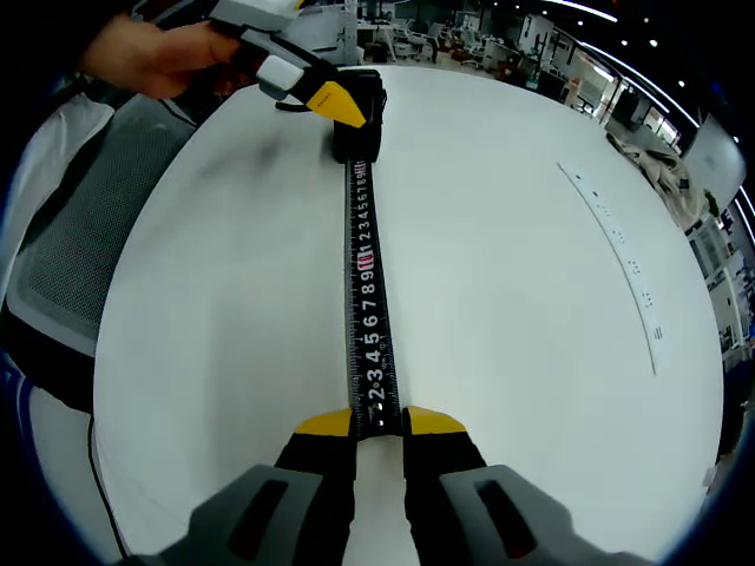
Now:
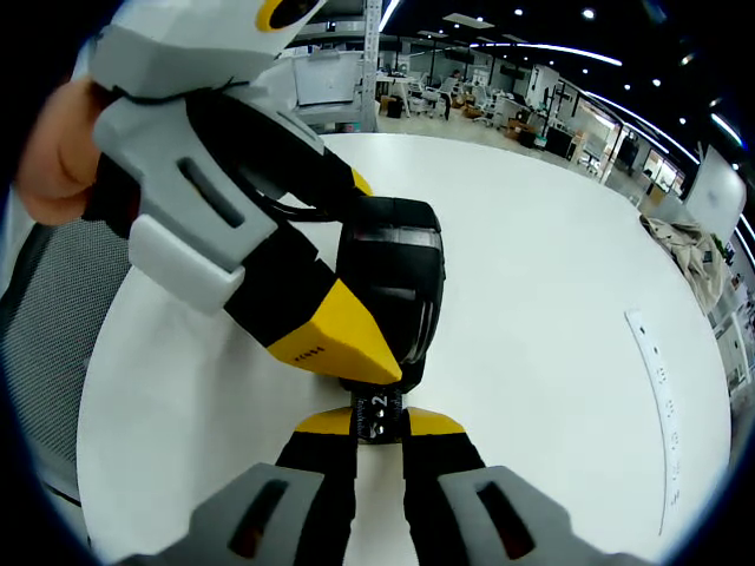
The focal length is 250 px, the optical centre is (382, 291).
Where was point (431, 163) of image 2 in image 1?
[399, 80]
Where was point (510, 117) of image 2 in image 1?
[500, 60]
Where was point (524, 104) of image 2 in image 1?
[515, 48]
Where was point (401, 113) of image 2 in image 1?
[387, 58]
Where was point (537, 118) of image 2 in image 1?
[528, 62]
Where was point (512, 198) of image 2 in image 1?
[462, 97]
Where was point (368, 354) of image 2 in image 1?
[343, 102]
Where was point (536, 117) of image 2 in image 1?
[527, 61]
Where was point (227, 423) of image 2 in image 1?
[258, 194]
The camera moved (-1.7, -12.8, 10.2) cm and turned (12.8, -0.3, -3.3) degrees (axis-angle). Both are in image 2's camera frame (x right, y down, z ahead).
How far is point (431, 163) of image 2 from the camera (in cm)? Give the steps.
In image 1: (399, 80)
Lens distortion: too large to triangulate
Estimated depth ≈ 34.2 cm
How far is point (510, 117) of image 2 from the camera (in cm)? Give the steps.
In image 1: (500, 60)
Lens distortion: too large to triangulate
Estimated depth ≈ 338.2 cm
